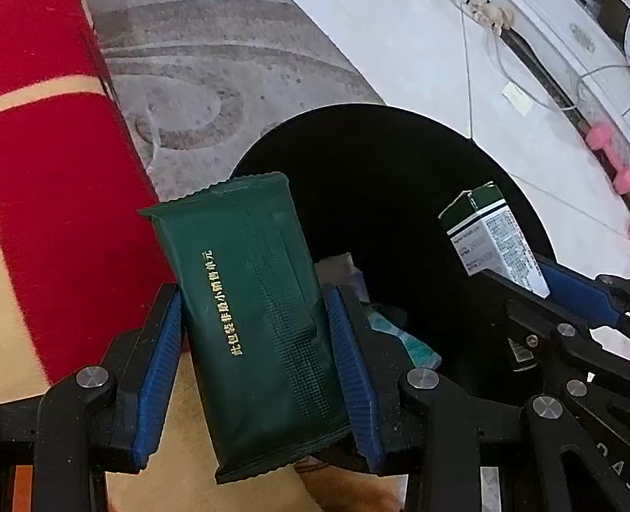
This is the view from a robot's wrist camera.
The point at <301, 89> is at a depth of 34.0in.
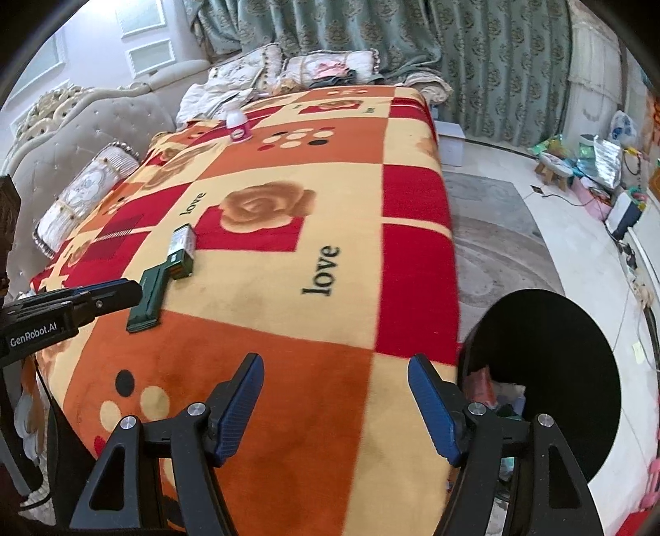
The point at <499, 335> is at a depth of 9.2in.
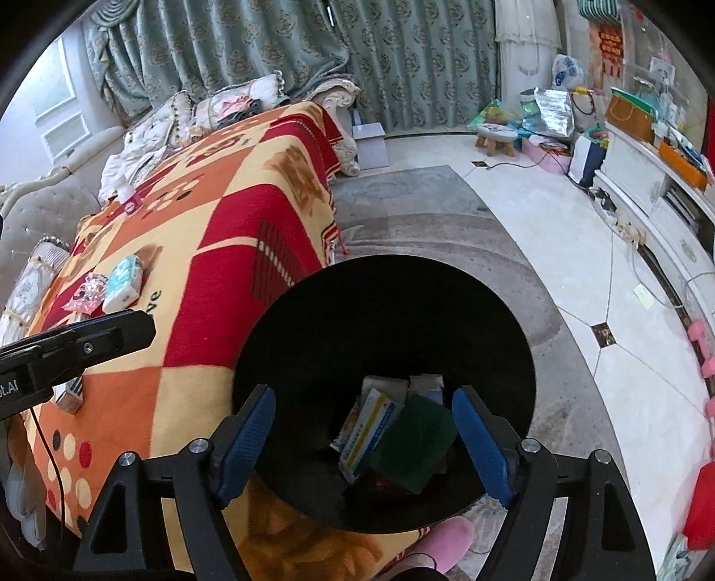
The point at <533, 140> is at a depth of 45.6in.
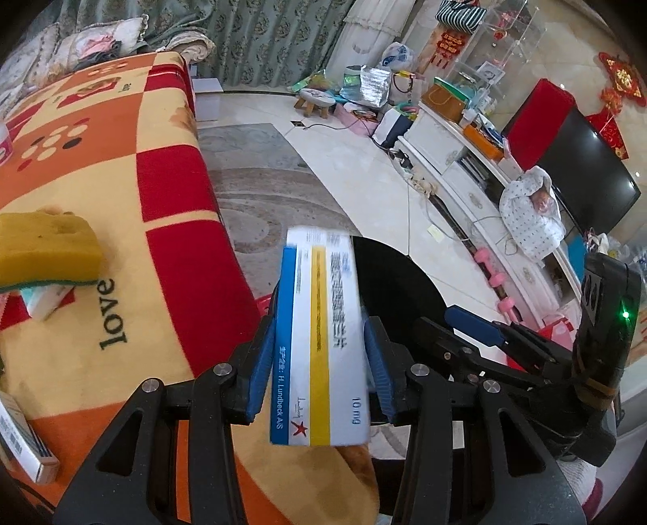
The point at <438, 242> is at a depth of 47.1in.
